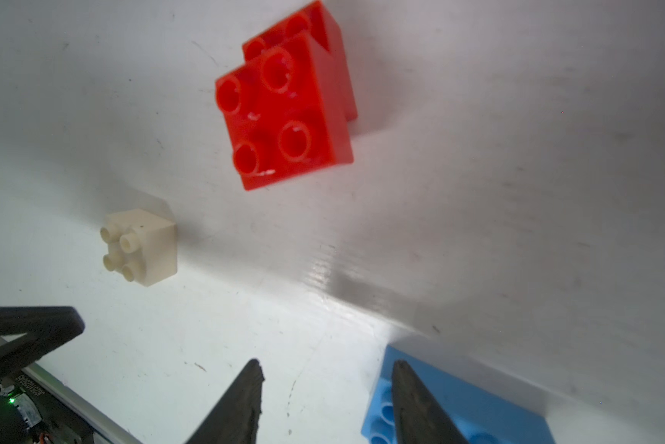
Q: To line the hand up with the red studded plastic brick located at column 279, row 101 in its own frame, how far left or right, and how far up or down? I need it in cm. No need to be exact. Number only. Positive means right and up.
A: [-1, +9]
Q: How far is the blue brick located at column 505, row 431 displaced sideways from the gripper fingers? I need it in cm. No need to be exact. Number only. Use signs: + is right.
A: +7
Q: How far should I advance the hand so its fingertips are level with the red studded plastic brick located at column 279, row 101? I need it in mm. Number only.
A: 18
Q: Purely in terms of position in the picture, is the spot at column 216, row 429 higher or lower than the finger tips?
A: lower
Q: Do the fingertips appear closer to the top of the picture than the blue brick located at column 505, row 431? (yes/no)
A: yes
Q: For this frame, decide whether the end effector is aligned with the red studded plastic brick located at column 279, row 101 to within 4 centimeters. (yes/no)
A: no
